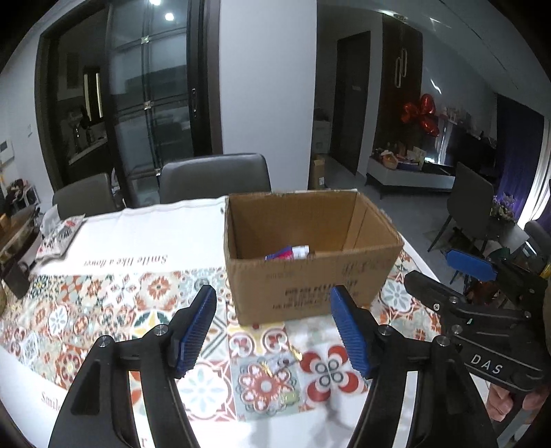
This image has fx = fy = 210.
far object the spot at pixel (248,406) vs the spot at pixel (253,238) ... spot at pixel (253,238)
pixel of the tabletop ... (103,310)
farther of the spot at pixel (283,172) and the spot at pixel (148,340) ... spot at pixel (283,172)
can see the cardboard box ... yes
